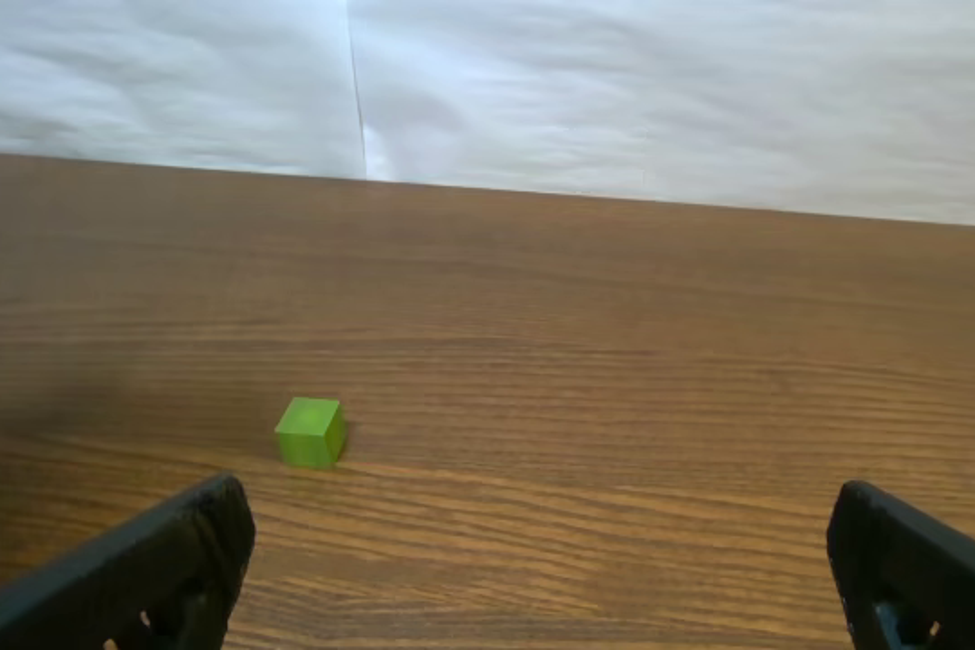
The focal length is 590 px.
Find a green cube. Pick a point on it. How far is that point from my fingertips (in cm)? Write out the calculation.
Where the fingertips would meet: pixel (538, 513), depth ~ 9.9 cm
Green cube: pixel (309, 430), depth ~ 31.2 cm
Forward = object depth - fingertip depth = 31.2 - 9.9 = 21.3 cm
Right of the fingertips ~ -12.1 cm
Down from the fingertips ~ 2.2 cm
Distance = sqrt(forward**2 + right**2 + down**2) = sqrt(21.3**2 + (-12.1)**2 + 2.2**2) = 24.6 cm
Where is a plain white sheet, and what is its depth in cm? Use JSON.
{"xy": [188, 83], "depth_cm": 60.6}
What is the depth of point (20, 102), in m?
0.632
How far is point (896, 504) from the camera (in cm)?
8.7
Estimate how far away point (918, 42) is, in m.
0.531
